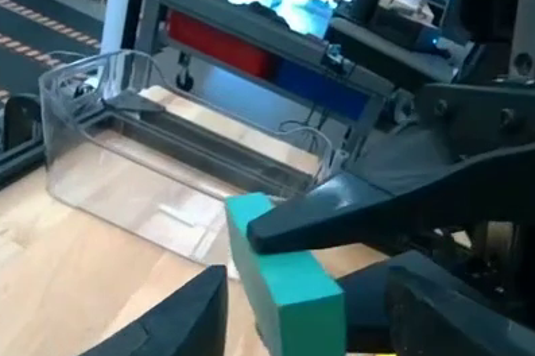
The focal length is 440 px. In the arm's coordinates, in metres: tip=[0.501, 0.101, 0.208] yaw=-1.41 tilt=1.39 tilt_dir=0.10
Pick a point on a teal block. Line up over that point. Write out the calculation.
Teal block: pixel (289, 305)
Going straight down, the gripper lands at: (303, 291)
Gap right in the picture ≈ -0.009 m
Gap up in the picture ≈ -0.017 m
Picture right, in the arm's axes = (cos(yaw), sin(yaw)) = (cos(-1.41), sin(-1.41)) = (0.160, -0.987)
Picture up, in the arm's axes = (-sin(yaw), cos(yaw)) = (0.987, 0.160)
Move = gap right * picture right + gap up * picture up = -0.009 * (0.160, -0.987) + (-0.017) * (0.987, 0.160) = (-0.018, 0.006) m
Goal = tip + move = (0.501, 0.101) + (-0.018, 0.006) = (0.483, 0.107) m
Length of the move = sqrt((-0.018)^2 + 0.006^2) = 0.019 m
Lined up to begin with (within 0.02 m)? 0.019 < 0.02, so yes
